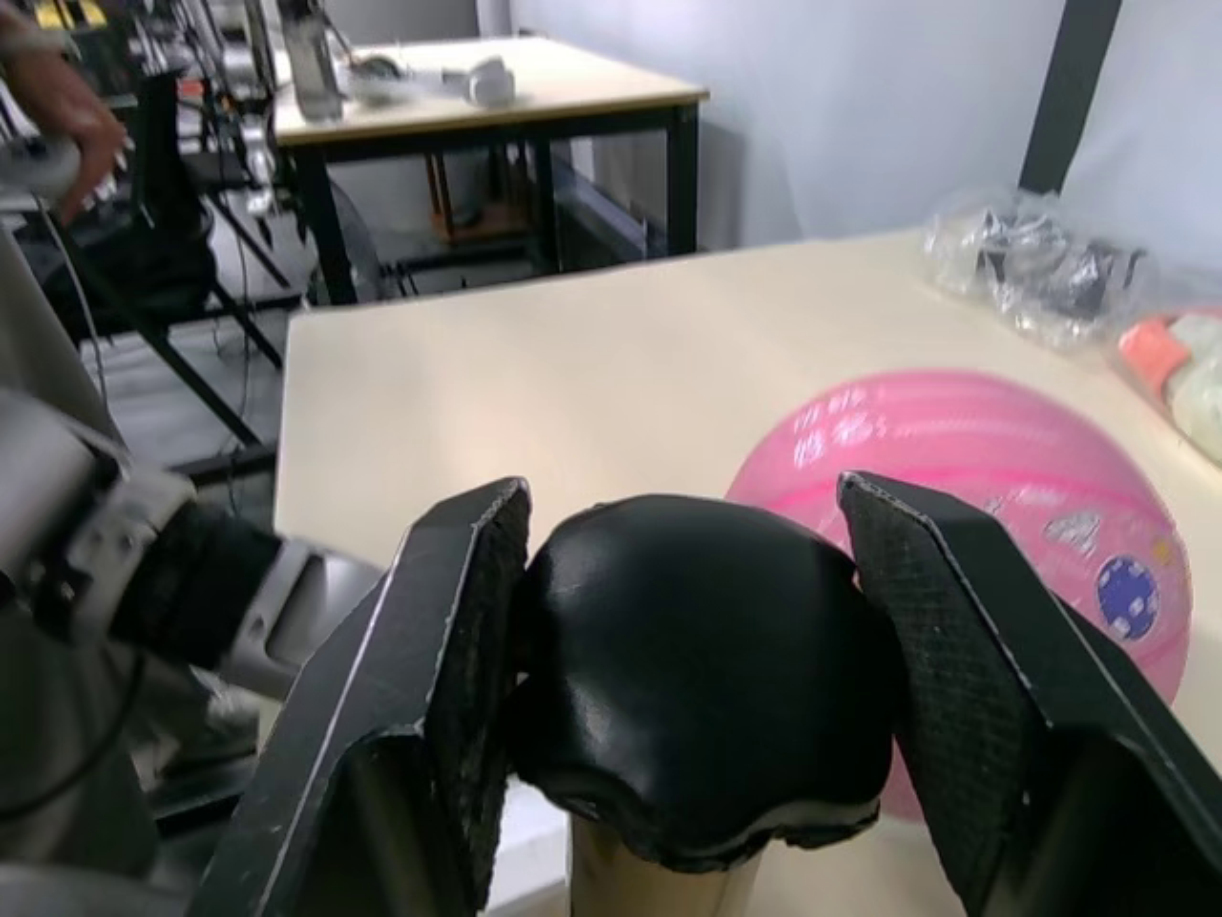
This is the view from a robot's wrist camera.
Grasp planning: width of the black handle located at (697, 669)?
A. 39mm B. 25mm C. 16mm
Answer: A. 39mm
